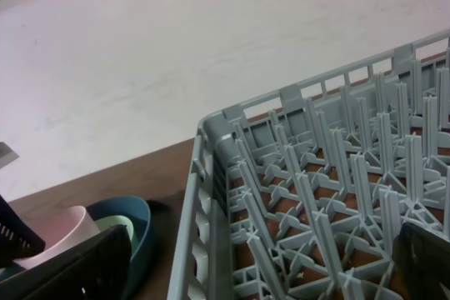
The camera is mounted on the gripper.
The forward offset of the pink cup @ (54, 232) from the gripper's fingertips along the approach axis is 16.7 cm.
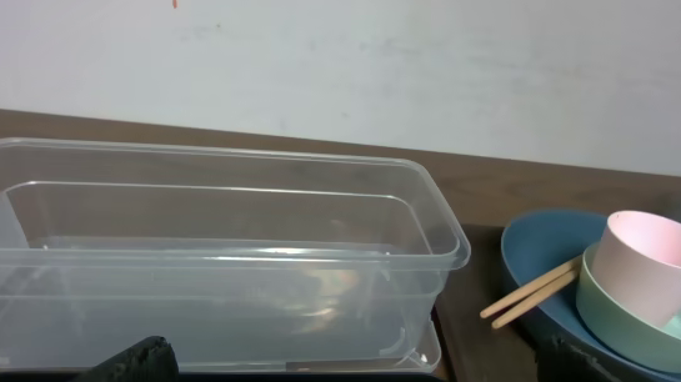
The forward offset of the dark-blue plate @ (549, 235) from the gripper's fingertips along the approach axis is 28.3 cm.
